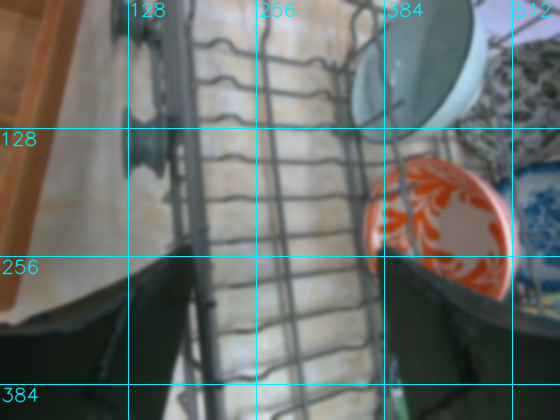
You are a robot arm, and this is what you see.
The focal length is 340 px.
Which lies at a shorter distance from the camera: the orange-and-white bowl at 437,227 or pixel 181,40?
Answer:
Pixel 181,40
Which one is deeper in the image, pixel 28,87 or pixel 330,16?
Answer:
Pixel 330,16
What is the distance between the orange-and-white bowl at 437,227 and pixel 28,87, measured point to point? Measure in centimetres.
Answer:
~26.9 cm
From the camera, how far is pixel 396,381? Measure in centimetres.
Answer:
~25.9 cm
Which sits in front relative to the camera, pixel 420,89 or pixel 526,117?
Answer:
Pixel 420,89
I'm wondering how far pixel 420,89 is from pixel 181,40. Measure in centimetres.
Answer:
~19.1 cm
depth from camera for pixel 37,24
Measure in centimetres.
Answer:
~20.5 cm
